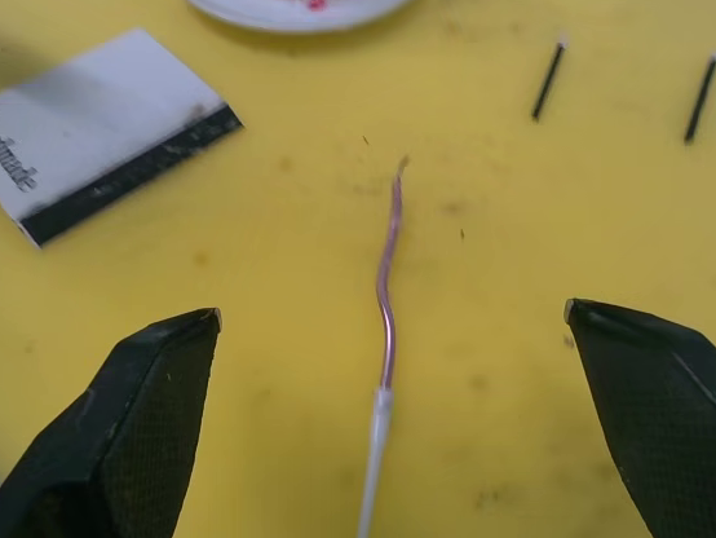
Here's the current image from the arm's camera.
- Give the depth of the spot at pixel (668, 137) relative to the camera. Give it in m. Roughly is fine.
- 0.19 meters
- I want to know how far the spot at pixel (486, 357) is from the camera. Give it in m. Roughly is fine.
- 0.15 meters
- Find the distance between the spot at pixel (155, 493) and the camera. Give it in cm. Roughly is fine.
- 7 centimeters
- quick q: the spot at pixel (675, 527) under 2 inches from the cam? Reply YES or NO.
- NO
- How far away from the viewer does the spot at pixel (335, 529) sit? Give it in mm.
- 121 millimeters
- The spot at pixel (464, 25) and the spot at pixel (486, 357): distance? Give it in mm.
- 156 millimeters
